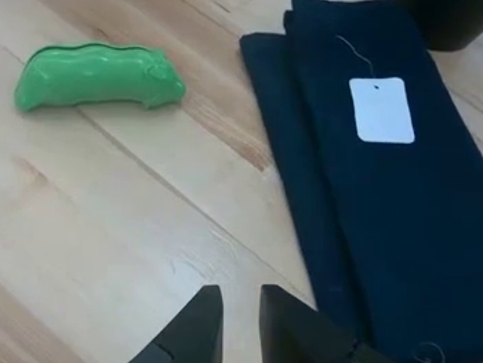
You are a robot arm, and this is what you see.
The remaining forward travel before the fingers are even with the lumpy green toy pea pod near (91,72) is 6.2 in.
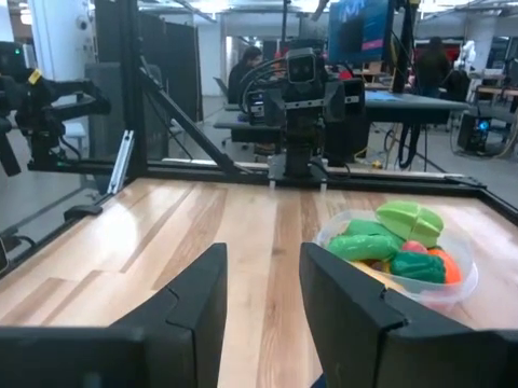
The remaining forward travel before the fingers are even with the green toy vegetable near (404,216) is 11.8 in.
